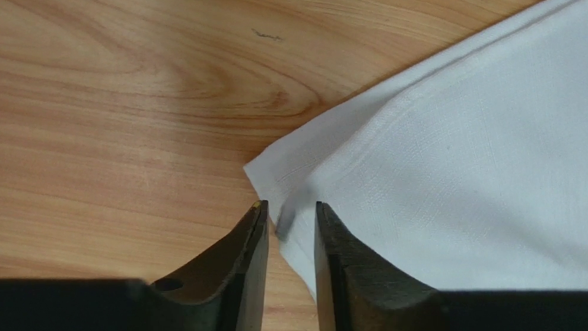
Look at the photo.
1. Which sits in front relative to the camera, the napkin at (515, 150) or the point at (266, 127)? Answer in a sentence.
The point at (266, 127) is the nearer one.
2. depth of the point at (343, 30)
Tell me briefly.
Maybe 164 millimeters.
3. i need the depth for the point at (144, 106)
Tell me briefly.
161 millimeters or so.
